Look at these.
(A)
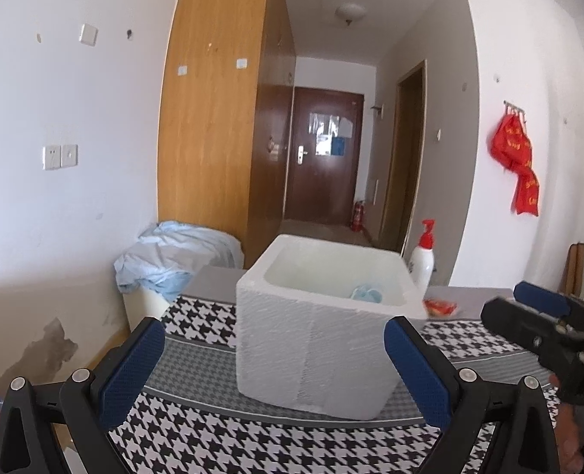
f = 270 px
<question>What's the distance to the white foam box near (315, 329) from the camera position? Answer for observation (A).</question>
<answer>About 0.228 m.</answer>
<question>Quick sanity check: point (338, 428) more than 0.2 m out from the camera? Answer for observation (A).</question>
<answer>Yes.</answer>
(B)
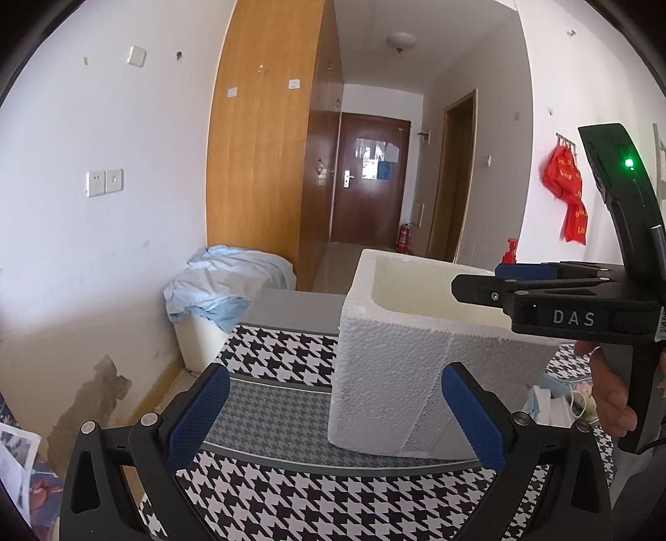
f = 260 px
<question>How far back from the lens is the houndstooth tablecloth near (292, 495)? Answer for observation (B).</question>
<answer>About 0.174 m.</answer>
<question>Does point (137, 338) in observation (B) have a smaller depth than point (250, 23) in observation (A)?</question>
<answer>Yes.</answer>
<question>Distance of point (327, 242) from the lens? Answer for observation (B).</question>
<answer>About 3.546 m.</answer>
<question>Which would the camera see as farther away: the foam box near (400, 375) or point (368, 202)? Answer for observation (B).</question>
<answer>Point (368, 202).</answer>
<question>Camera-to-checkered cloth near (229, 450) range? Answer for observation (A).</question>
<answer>About 0.206 m.</answer>
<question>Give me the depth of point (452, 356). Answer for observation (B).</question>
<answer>About 0.157 m.</answer>
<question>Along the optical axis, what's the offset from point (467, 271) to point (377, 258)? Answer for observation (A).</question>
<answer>About -1.034 m.</answer>
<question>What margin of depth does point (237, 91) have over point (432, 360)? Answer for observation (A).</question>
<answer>About 1.201 m.</answer>
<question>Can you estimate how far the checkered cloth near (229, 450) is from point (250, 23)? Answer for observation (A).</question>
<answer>About 1.722 m.</answer>
